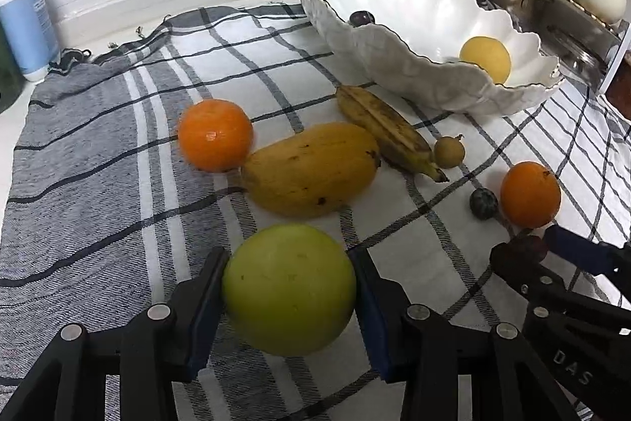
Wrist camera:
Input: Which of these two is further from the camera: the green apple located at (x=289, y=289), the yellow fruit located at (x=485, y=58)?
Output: The yellow fruit.
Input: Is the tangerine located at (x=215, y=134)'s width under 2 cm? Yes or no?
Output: No.
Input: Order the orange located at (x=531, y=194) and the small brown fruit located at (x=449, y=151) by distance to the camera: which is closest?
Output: The orange.
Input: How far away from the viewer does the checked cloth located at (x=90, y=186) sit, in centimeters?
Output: 17.8 cm.
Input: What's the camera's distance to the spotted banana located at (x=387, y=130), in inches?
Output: 7.5 in.
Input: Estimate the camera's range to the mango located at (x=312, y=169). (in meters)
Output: 0.154 m.
